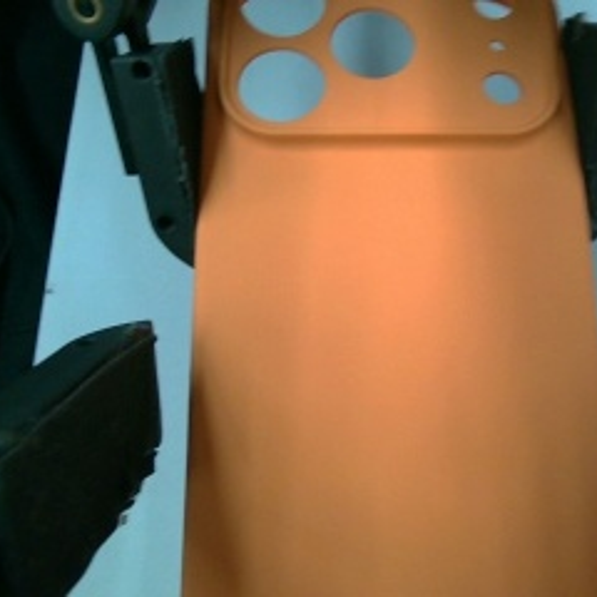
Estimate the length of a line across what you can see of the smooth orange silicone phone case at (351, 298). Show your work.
True span ≈ 7.3 cm
Edges: (195, 298), (593, 298)
Span in pixels = 593 - 195 = 398 px
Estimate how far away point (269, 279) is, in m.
0.088
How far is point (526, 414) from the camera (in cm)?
9.7
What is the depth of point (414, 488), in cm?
8.0
